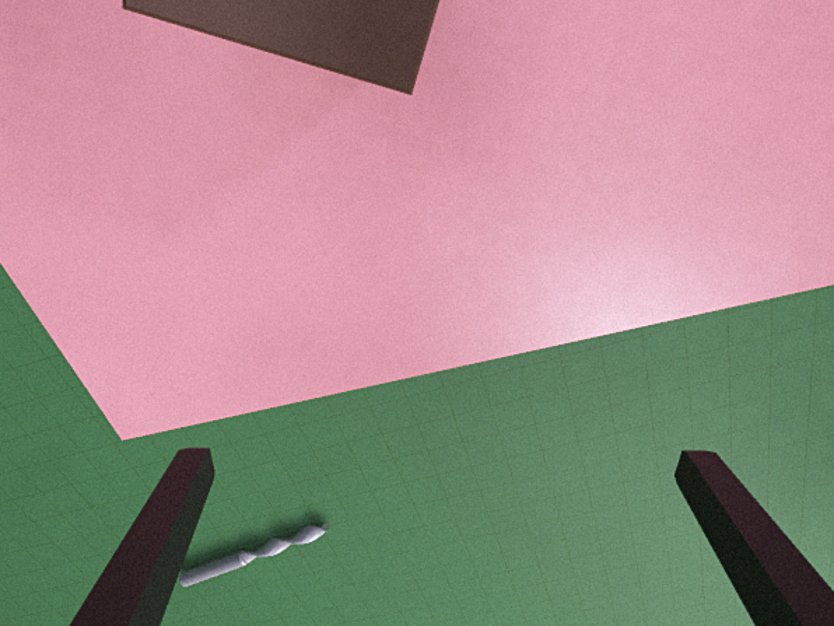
- Before approaching the drill bit, how far must I move horizontally and vertically to be lined up? Give it in cm.
= left 8.0, then down 14.3
- Before approaching pixel (559, 269), how far must I move horizontally and vertically to be lined up? Give it in cm.
= right 4.7, then up 0.9
- Before approaching pixel (697, 167), how far must I move horizontally and vertically to be lined up? Give it in cm.
= right 8.6, then up 4.6
- Would the hand remain short of the drill bit following a 10cm forward move along its axis? Write 1 for yes and 0 for no.
= 0
- In gripper-forward terms, how far away is pixel (697, 167) from the tips? Give it in cm. Digits only.
= 8.4
- How far back from the lens is pixel (559, 269)? Give it in cm. Digits only.
= 19.4
